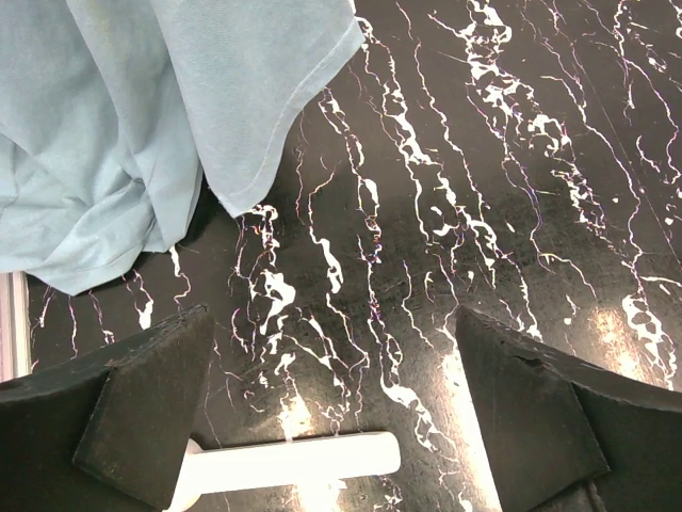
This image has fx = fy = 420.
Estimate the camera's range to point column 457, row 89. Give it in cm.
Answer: Approximately 42.4 cm.
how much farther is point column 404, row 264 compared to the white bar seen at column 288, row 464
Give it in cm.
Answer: Approximately 5.8 cm.
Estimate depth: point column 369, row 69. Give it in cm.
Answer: Approximately 43.6 cm.
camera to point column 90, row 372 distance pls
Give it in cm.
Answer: Approximately 8.0 cm.
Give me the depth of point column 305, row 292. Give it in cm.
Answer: Approximately 37.9 cm.
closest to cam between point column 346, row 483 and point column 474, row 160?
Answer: Point column 346, row 483.
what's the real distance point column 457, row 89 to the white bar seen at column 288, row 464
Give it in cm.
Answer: Approximately 38.5 cm.
